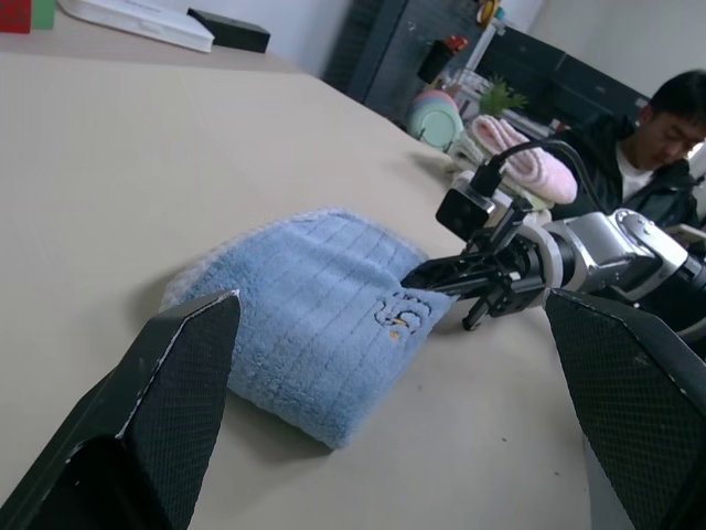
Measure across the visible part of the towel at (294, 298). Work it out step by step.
True span ≈ 12.4 cm
Edge pixels: (220, 246), (402, 374)
Apparent span = √((402 - 220)² + (374 - 246)²) = 223 px
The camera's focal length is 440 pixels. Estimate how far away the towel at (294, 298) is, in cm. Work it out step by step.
Depth = focal length × true span / apparent span = 440 × 12.4 / 223 = 24.5 cm
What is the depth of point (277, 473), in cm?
18.3
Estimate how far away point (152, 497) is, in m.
0.062
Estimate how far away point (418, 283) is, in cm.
29.2
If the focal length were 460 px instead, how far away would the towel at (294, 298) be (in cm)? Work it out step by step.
Depth = focal length × true span / apparent span = 460 × 12.4 / 223 = 25.6 cm
